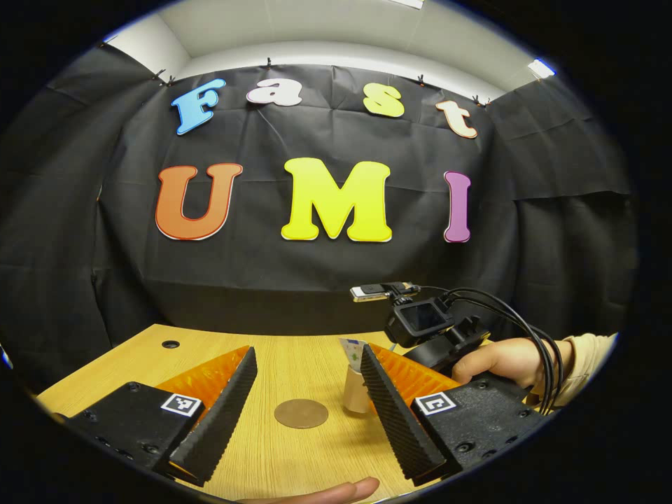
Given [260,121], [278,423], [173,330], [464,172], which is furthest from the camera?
[464,172]

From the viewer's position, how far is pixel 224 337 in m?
0.536

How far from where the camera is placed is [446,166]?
2.537 feet

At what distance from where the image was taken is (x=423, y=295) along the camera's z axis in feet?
2.359

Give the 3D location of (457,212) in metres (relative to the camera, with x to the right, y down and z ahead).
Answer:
(0.462, -0.169, 0.745)

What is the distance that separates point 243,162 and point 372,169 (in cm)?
41.6

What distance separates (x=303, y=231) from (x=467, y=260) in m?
0.613

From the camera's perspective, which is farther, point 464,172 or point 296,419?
point 464,172

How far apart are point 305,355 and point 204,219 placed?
1.691 ft

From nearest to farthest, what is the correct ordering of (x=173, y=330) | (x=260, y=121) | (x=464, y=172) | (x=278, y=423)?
1. (x=278, y=423)
2. (x=173, y=330)
3. (x=260, y=121)
4. (x=464, y=172)

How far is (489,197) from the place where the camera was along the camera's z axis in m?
0.755

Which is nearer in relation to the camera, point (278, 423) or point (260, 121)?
point (278, 423)

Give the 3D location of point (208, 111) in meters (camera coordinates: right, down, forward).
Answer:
(-0.449, -0.607, 0.573)

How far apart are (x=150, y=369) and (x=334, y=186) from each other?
29.31 inches

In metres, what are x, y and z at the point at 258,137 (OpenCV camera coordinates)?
(-0.245, -0.438, 0.623)

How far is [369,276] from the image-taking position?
68.7cm

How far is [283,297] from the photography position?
62.4cm

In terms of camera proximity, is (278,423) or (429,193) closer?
(278,423)

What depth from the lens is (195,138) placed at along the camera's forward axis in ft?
1.848

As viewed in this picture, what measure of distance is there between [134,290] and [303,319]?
566mm

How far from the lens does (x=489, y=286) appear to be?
0.698 meters

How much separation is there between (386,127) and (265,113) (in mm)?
449

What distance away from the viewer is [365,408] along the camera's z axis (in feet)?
0.887
